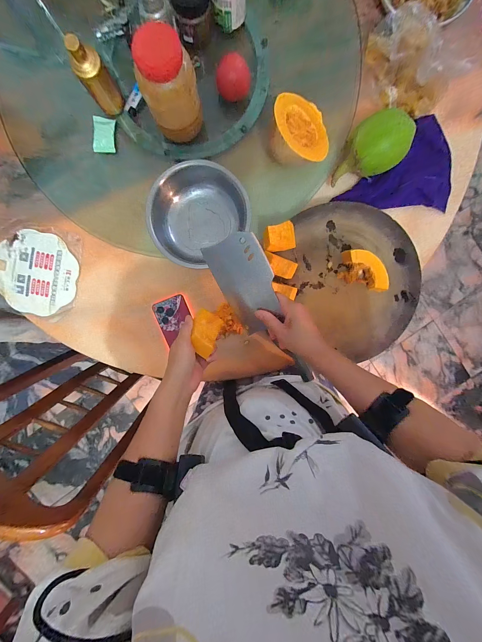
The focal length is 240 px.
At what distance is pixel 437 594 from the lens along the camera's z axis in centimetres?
14.8

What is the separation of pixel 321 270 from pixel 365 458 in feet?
1.261

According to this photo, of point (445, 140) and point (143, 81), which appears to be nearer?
point (143, 81)

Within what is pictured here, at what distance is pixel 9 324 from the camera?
33.66 inches

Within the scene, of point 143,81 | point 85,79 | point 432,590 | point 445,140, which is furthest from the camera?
point 445,140

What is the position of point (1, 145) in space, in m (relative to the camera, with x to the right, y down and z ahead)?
(-0.531, -0.390, 0.532)

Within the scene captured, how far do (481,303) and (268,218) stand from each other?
4.944ft

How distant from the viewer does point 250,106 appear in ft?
1.687

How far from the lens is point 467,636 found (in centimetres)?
13.2

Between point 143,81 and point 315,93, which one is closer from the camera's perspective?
point 143,81

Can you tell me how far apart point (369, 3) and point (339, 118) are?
20.3 centimetres

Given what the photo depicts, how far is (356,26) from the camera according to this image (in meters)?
0.502

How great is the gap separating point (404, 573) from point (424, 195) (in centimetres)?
67.7

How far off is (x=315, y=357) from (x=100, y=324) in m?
0.495

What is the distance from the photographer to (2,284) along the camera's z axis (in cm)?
56.2

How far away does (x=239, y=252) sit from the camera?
0.391 meters

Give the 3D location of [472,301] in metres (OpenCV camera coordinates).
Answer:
(1.278, -0.107, 1.324)

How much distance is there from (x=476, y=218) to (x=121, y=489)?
1.870 meters

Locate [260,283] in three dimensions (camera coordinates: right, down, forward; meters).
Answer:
(0.032, -0.064, 0.403)

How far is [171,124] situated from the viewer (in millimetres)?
446

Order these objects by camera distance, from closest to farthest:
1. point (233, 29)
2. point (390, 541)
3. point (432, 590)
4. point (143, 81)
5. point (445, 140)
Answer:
point (432, 590) → point (390, 541) → point (143, 81) → point (233, 29) → point (445, 140)

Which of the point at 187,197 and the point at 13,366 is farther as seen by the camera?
the point at 13,366

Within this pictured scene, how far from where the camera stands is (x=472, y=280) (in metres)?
1.306
